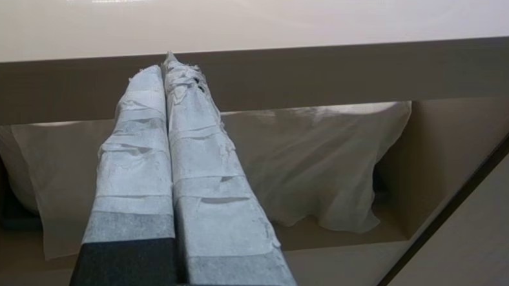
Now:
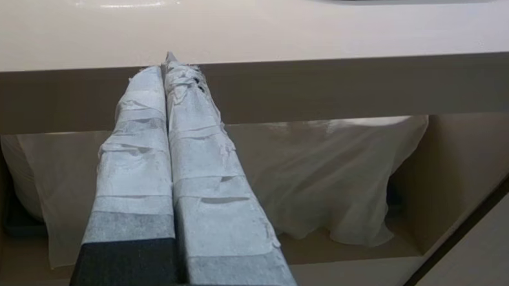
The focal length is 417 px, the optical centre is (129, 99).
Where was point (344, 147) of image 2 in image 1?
[331, 135]
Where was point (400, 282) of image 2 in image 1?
[387, 267]
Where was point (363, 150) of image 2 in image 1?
[349, 137]
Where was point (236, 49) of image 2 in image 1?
[223, 38]
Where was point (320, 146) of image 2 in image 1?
[307, 135]
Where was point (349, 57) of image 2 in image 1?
[331, 44]
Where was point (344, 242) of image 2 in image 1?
[333, 228]
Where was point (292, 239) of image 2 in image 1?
[282, 227]
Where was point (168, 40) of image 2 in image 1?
[159, 33]
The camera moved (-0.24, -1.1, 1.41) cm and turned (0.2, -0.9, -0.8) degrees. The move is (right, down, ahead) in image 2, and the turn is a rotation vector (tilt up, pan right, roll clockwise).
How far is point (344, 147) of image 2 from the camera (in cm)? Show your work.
In image 1: (331, 135)
Lens distortion: small
With the camera's turn undone = (331, 135) rotated by (-0.2, 0.9, 0.8) degrees = (339, 140)
Shift in y = 140 - 147 = -7 px, too small to triangulate
Estimated depth ≈ 70.1 cm
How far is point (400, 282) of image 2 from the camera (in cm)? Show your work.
In image 1: (387, 267)
Lens distortion: small
With the camera's turn undone = (387, 267) rotated by (-0.2, 0.9, 0.8) degrees = (394, 274)
Shift in y = 274 - 282 = -8 px, too small to triangulate
Estimated depth ≈ 87.0 cm
